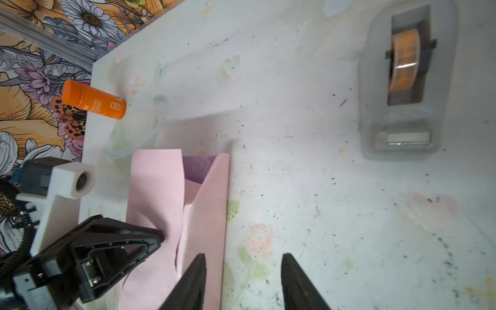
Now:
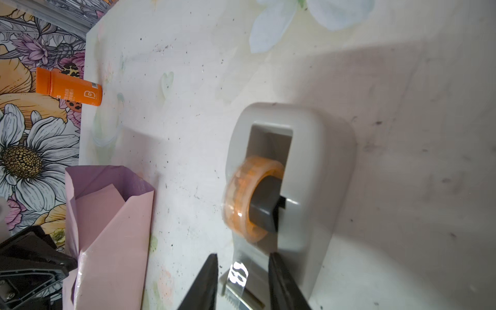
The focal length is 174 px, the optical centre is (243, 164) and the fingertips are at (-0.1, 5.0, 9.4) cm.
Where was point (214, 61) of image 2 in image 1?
[289, 33]
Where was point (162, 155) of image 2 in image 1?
[234, 122]
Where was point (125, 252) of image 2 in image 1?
[214, 213]
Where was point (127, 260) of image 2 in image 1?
[214, 224]
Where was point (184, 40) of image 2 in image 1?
[249, 29]
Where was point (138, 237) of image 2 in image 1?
[222, 199]
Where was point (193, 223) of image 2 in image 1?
[289, 160]
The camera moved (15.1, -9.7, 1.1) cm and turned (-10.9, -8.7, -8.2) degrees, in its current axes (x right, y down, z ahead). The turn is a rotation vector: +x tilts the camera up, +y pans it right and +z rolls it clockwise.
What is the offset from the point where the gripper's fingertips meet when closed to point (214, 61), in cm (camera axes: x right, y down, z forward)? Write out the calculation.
Same point in image 1: (289, 33)
Lens distortion: small
Without the rotation = (289, 33) rotated by (10.9, 8.7, 8.2) degrees = (358, -28)
Parallax in x = 358 - 214 = 144 px
Pixels from centre = 358 - 243 = 115 px
Depth = (focal length * move right - pixels from centre * move ahead) / parallax = (174 * 15.1 - 115 * 1.1) / 144 = (2627.4 - 126.5) / 144 = 2500.9 / 144 = 17.4 cm
Right of the camera ~ -2.9 cm
Down from the camera ~ -9.6 cm
Offset = (right, down, depth) - fingertips = (-2.9, -9.6, 17.4) - (-0.1, 5.0, 9.4) = (-2.8, -14.6, 8.0) cm
Between the fingers? no
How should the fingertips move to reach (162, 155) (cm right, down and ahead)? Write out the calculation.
Same point in image 1: (234, 122)
Lens distortion: small
Without the rotation = (234, 122) rotated by (10.9, 8.7, 8.2) degrees = (270, 85)
Parallax in x = 270 - 162 = 108 px
Pixels from centre = 270 - 243 = 27 px
Depth = (focal length * move right - pixels from centre * move ahead) / parallax = (174 * 15.1 - 27 * 1.1) / 108 = (2627.4 - 29.7) / 108 = 2597.7 / 108 = 24.1 cm
Right of the camera = (x - centre x) * depth / focal length = (162 - 243) * 24.1 / 174 = -11.2 cm
Down from the camera = (y - centre y) * depth / focal length = (155 - 164) * 24.1 / 174 = -1.2 cm
Offset = (right, down, depth) - fingertips = (-11.2, -1.2, 24.1) - (-0.1, 5.0, 9.4) = (-11.1, -6.2, 14.7) cm
Between the fingers? no
